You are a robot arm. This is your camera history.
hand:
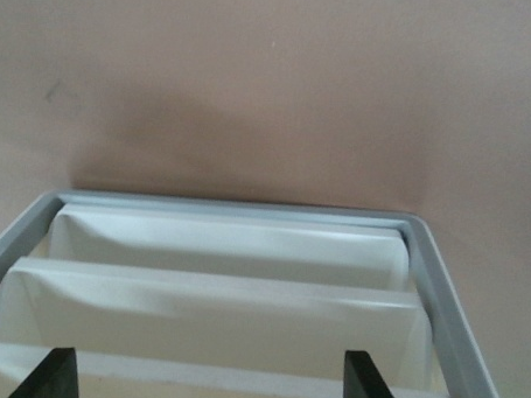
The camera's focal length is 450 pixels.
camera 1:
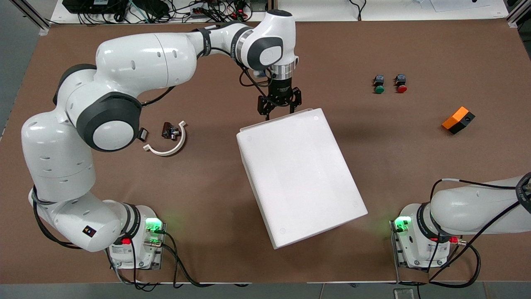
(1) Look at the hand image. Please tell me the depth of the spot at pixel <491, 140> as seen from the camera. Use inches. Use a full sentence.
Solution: From the lens, the spot at pixel <491, 140> is about 12in away.
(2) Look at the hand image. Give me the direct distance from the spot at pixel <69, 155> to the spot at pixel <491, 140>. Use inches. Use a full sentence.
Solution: The 3D distance between the spot at pixel <69, 155> and the spot at pixel <491, 140> comes to 12in.
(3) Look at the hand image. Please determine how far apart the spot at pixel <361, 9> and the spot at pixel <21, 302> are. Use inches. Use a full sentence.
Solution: The estimated distance from the spot at pixel <21, 302> to the spot at pixel <361, 9> is 11in.
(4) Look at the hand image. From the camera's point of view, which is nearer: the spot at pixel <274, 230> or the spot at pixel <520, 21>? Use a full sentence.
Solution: Of the spot at pixel <274, 230> and the spot at pixel <520, 21>, nearest the camera position is the spot at pixel <520, 21>.
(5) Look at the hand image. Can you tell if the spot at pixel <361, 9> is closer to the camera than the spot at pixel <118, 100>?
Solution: Yes.
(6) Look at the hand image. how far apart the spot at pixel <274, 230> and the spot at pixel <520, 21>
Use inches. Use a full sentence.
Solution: The distance from the spot at pixel <274, 230> to the spot at pixel <520, 21> is 8in.
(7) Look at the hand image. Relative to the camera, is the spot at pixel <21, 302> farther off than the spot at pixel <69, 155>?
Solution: No.
